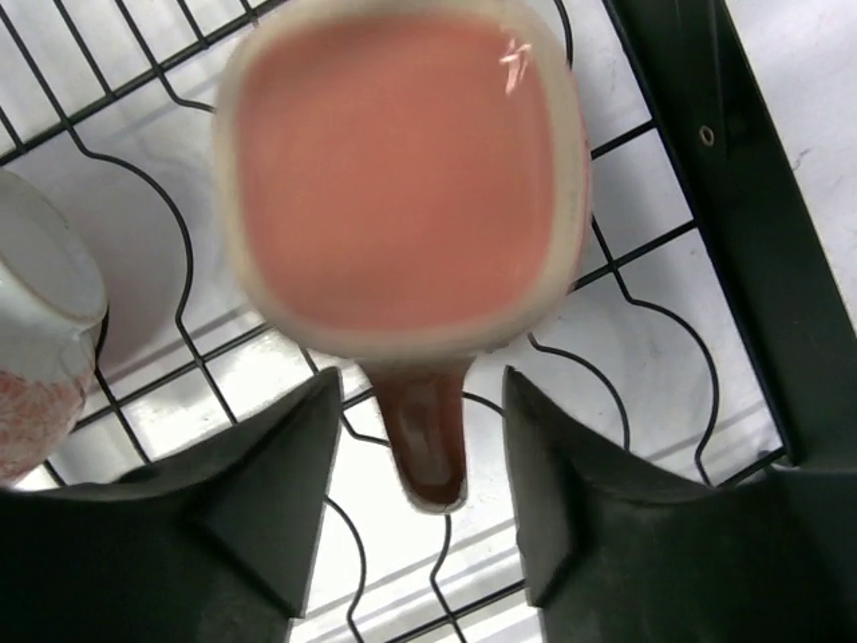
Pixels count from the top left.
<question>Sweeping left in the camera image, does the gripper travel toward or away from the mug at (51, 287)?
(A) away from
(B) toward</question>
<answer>(B) toward</answer>
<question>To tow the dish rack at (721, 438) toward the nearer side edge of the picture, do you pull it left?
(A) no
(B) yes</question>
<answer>(A) no</answer>
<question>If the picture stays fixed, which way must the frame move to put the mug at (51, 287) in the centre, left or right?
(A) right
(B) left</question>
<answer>(B) left</answer>
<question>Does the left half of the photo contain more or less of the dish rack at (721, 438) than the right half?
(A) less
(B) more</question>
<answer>(A) less</answer>
